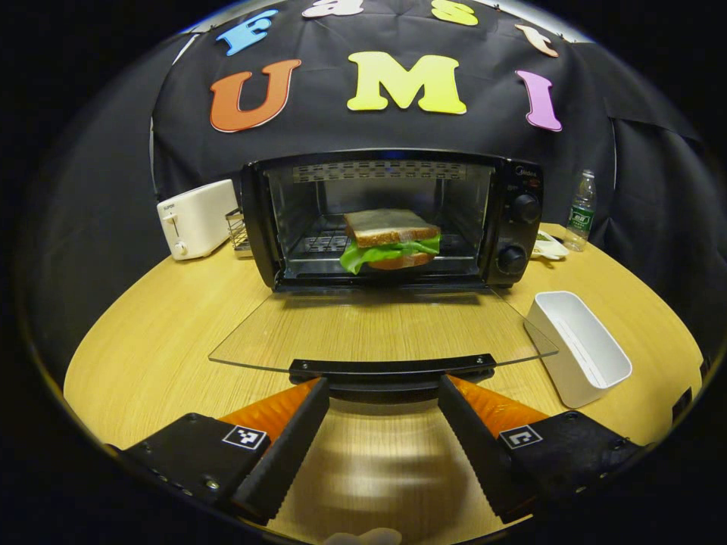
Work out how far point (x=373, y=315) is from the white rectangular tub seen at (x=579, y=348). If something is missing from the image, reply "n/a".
Around 234 mm
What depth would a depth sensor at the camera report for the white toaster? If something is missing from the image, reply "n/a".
Around 375 mm
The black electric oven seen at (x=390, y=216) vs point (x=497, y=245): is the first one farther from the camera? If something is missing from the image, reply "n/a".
Yep
